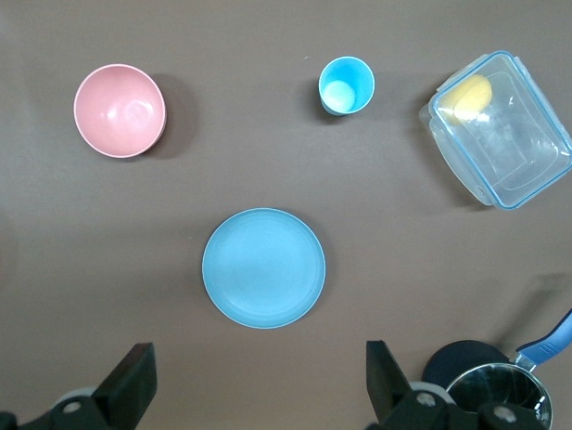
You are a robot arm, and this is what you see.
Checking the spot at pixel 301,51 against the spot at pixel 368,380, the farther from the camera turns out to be the spot at pixel 301,51.
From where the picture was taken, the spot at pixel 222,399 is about 24.9 in away.
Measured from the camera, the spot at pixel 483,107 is 20.3 in away.
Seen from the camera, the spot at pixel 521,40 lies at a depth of 21.8 in.
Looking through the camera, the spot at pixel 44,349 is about 24.8 in away.
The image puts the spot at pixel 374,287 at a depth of 23.8 in.
